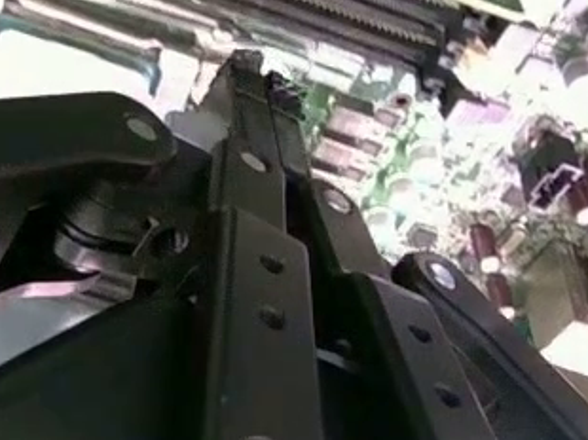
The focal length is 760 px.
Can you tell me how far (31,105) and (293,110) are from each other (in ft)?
0.21

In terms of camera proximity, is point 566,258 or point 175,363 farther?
point 566,258

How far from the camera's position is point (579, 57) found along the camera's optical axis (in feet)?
0.58

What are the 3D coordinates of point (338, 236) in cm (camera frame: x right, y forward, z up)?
(0.6, 11.7, -0.2)

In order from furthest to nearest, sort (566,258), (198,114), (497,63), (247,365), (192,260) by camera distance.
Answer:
1. (566,258)
2. (497,63)
3. (198,114)
4. (192,260)
5. (247,365)

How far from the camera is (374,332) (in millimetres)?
93

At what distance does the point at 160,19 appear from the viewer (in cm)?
17.2

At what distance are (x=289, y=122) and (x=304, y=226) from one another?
0.03 m

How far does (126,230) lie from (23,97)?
0.02 m

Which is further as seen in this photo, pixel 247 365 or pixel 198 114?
pixel 198 114

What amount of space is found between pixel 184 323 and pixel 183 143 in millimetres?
43

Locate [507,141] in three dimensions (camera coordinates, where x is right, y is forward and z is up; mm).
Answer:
(52, 195, 20)

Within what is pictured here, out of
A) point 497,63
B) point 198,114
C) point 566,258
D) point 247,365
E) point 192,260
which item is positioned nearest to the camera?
point 247,365

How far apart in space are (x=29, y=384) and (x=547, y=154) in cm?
15.5

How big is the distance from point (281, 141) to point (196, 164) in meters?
0.02

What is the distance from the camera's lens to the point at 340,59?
18.1cm

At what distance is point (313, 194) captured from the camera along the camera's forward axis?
0.408 ft

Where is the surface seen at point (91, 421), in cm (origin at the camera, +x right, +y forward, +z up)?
(-1.8, 6.8, -1.8)

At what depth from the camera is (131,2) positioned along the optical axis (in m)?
0.17

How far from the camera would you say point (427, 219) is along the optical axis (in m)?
0.22

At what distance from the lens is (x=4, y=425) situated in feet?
0.21

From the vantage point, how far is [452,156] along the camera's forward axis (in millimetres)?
200

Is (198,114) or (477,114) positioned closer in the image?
(198,114)
